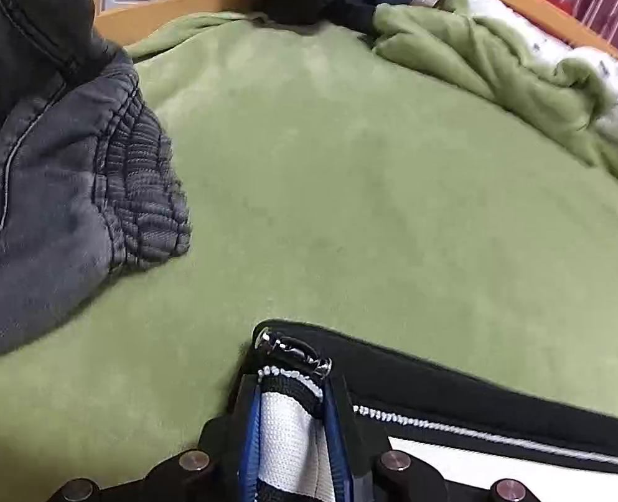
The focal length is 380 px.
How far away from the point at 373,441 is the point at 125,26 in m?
0.420

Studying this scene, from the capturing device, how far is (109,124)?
20.1cm

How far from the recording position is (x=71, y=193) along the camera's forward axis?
0.500ft

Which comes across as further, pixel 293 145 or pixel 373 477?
pixel 293 145

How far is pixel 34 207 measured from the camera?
150mm

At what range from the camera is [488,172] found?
337 mm

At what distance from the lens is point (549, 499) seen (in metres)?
0.110

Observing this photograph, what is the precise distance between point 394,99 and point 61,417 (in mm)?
429

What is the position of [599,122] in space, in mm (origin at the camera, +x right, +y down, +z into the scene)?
(528, -250, 523)

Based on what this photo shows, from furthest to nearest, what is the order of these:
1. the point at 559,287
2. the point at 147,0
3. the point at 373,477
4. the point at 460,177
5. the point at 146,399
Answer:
1. the point at 147,0
2. the point at 460,177
3. the point at 559,287
4. the point at 146,399
5. the point at 373,477

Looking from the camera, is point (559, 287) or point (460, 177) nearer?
point (559, 287)

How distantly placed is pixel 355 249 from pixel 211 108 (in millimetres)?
171

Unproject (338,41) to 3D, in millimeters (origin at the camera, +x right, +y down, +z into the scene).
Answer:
(54, -361, 586)

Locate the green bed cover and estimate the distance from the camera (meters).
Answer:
(391, 208), 0.240 meters

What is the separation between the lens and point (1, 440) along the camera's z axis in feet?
0.272

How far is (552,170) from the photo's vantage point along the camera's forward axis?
425 millimetres

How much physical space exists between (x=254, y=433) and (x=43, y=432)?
7.4cm

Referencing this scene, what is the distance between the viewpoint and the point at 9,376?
0.099 metres
